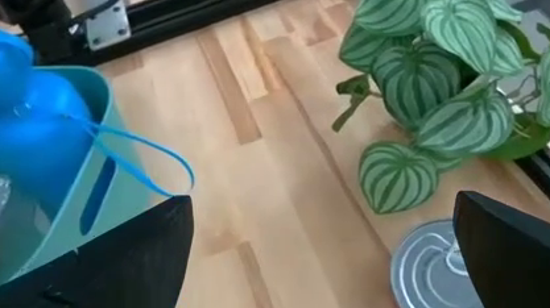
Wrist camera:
real distance the point at (371, 224) to the point at (114, 174): 19.8 cm
3D dist the point at (70, 40) to the point at (383, 23): 37.5 cm
the point at (70, 40)/the point at (292, 284) farther from lens: the point at (70, 40)
foreground pick, the point at (284, 250) vs the point at (87, 207): the point at (87, 207)
Euclidean the point at (87, 207)–the point at (292, 284): 15.4 cm
